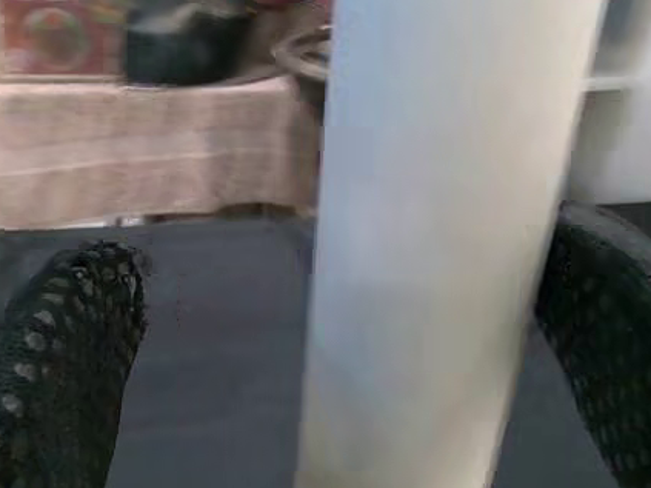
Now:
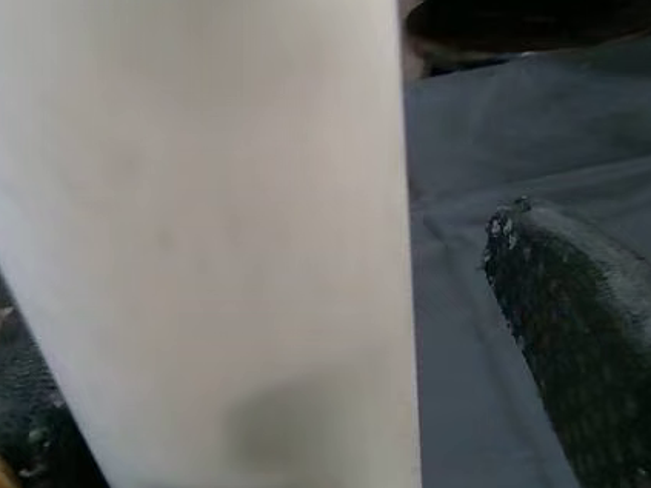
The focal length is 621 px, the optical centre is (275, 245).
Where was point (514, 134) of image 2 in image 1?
hidden
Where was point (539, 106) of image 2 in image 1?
hidden
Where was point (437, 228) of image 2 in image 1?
hidden
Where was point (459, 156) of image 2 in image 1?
hidden
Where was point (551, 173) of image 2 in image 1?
hidden
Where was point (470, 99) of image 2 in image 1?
hidden
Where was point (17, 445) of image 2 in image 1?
on the gripper
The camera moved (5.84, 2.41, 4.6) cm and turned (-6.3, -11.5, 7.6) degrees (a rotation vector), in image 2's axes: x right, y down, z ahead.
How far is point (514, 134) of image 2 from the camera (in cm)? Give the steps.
In image 1: hidden, so can't triangulate
Estimated depth ≈ 43.0 cm
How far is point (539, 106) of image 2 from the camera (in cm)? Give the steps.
In image 1: hidden, so can't triangulate
Estimated depth ≈ 45.6 cm
